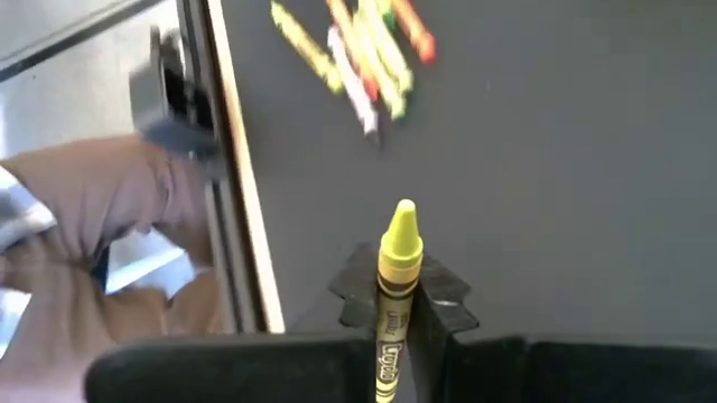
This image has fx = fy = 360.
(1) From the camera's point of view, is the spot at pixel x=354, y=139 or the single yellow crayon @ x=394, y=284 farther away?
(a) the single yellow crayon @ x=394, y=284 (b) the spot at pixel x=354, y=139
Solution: (b) the spot at pixel x=354, y=139
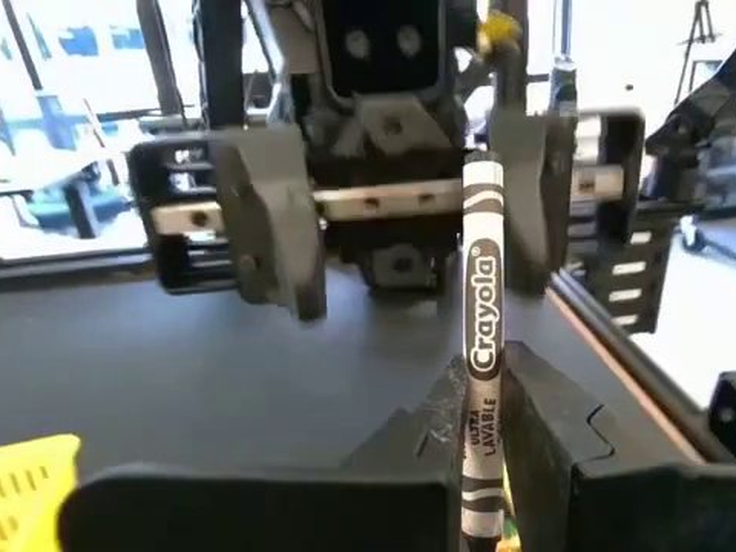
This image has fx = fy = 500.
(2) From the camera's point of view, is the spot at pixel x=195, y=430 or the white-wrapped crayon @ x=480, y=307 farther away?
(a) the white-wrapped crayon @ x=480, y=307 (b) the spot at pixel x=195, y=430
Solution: (b) the spot at pixel x=195, y=430
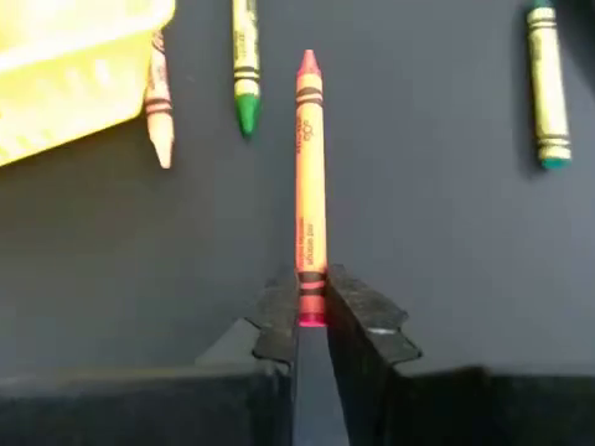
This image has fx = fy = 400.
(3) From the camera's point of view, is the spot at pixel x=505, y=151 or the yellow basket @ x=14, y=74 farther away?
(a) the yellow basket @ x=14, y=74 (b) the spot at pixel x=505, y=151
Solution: (b) the spot at pixel x=505, y=151
